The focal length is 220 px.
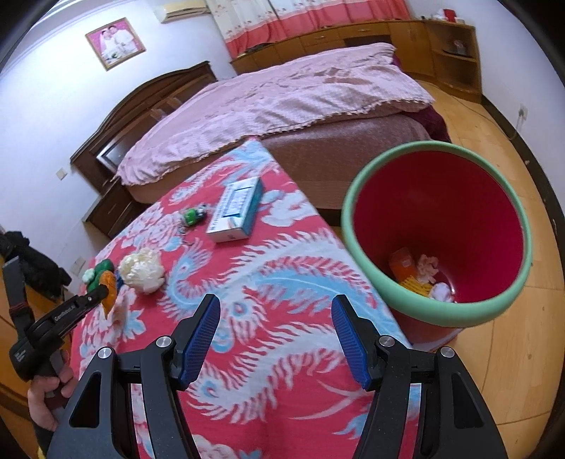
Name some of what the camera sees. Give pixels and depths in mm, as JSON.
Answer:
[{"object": "bin", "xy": [438, 318], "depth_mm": 124}]

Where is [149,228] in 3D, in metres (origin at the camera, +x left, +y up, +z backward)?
(0.248, 0.026, -0.370)

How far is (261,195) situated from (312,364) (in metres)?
0.20

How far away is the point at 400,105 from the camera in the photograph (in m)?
0.41

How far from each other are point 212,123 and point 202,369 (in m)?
1.00

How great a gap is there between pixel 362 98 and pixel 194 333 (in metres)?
0.62

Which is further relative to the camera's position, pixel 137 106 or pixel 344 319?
pixel 137 106

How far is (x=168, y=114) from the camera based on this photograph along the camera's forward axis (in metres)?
1.75

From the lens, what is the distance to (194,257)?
0.842 feet

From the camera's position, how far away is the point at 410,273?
1.125ft

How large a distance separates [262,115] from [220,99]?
1.11 m

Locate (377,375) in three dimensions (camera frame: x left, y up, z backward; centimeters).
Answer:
(-3.5, -4.7, -6.1)

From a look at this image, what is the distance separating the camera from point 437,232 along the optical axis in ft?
1.03

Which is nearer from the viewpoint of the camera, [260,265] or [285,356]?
[285,356]

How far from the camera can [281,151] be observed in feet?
2.14

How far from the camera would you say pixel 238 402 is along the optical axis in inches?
5.23

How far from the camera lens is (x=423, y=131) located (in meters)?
0.45

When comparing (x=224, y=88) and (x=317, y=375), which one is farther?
(x=224, y=88)
